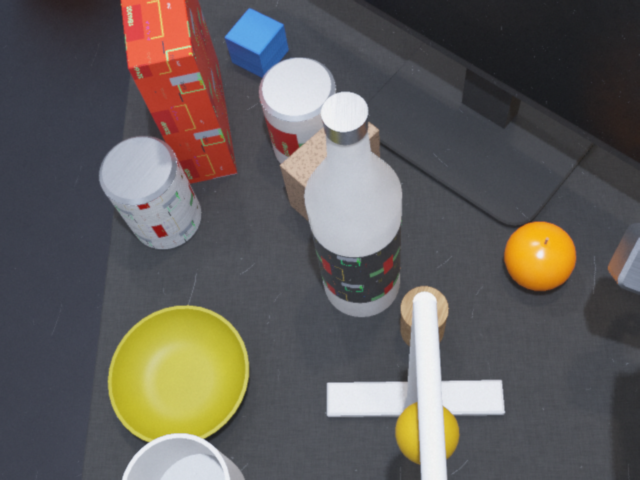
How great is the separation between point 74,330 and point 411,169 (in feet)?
3.535

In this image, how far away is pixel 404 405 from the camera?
708 millimetres

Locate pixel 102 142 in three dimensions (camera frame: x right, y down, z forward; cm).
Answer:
(-52.0, -23.3, 185.1)

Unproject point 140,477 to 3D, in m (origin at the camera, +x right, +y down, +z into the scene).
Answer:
(-0.152, 0.201, 0.657)

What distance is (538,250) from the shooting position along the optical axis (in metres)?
0.708

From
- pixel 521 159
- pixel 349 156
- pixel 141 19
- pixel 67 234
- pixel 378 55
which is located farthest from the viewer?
pixel 67 234

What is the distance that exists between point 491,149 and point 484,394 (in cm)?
26.0

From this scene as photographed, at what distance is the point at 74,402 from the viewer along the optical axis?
159.3 centimetres

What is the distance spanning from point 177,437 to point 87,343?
1.077 m

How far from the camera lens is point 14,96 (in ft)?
6.334

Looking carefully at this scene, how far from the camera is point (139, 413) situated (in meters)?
0.724

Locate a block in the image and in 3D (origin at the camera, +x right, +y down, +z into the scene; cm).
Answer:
(257, 43), at (-6.8, -21.5, 84.8)

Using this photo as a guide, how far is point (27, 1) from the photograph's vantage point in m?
2.057

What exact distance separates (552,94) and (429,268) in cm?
20.3

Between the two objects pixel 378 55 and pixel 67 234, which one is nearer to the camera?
pixel 378 55

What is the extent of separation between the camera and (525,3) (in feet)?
2.089

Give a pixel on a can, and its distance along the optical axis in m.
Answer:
(151,191), 0.710 m

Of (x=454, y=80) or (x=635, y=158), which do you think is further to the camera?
(x=454, y=80)

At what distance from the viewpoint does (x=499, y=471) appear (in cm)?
68.8
